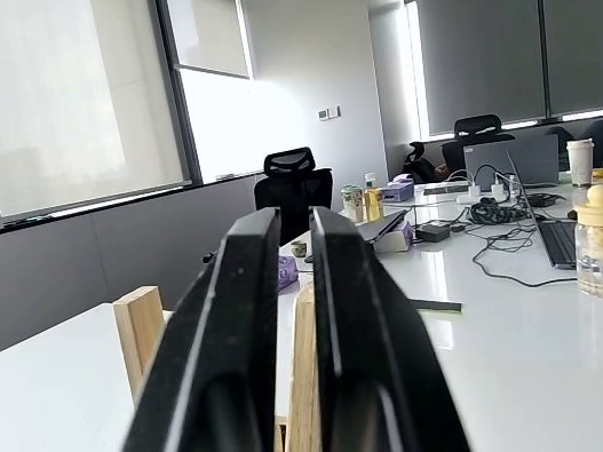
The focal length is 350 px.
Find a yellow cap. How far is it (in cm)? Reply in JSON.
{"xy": [602, 212], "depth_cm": 56.4}
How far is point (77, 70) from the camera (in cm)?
162.2
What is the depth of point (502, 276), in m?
0.709
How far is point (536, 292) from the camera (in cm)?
63.7
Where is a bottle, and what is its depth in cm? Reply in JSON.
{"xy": [373, 195], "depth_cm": 130.0}
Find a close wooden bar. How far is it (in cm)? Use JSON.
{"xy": [139, 314], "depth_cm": 28.2}
